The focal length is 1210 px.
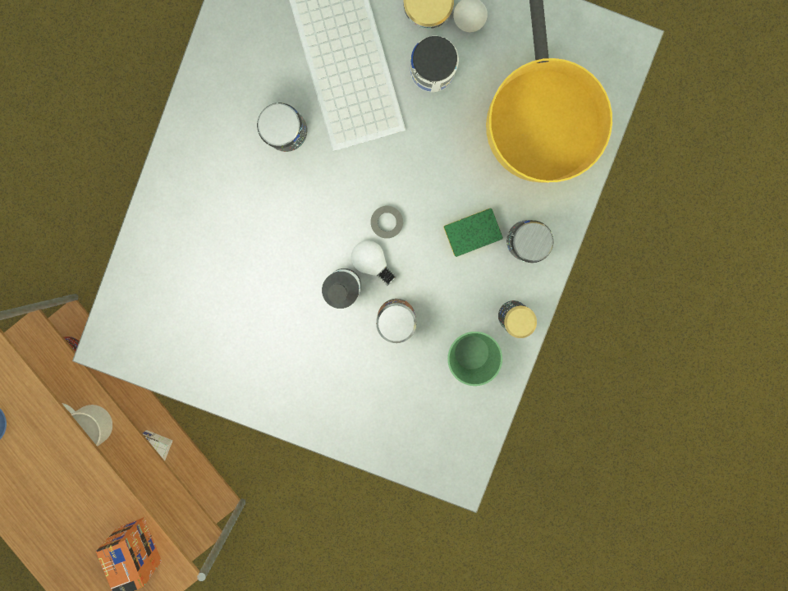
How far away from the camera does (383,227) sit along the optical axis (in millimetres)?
2087

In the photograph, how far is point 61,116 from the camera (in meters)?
2.967

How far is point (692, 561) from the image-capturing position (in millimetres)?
3033

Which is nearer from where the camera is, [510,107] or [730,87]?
[510,107]

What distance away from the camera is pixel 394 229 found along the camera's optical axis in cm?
206.8

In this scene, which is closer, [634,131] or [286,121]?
[286,121]

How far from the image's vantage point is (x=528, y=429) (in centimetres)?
301.3

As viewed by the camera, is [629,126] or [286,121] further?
[629,126]

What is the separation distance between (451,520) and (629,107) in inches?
52.37

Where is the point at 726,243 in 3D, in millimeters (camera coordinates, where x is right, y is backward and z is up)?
(820, -2981, 128)

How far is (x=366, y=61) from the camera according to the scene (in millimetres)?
2052

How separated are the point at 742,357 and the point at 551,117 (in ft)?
3.920

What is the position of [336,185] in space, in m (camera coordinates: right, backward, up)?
(-0.100, -2.082, 0.190)

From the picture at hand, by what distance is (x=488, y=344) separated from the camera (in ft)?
6.795

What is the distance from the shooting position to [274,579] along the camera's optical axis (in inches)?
119.68

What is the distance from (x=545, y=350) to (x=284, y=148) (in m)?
1.210

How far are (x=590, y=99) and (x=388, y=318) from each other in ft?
1.690

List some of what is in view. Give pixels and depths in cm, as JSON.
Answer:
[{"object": "ball", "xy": [470, 15], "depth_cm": 200.7}, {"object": "jar", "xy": [529, 240], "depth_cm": 198.1}]
